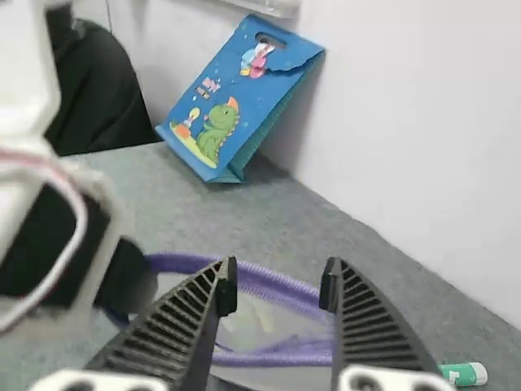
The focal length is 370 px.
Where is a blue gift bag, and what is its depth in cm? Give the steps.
Location: (240, 98)
Edges: (191, 167), (280, 27)
Size in the image = √((280 - 191)² + (167 - 27)²) = 166 px
Physical size ≈ 25.9 cm
Distance = focal length · physical size / size in the image = 370 · 25.9 / 166 = 57.7 cm
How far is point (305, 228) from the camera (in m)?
0.480
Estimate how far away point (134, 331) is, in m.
0.087
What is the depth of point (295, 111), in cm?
62.2
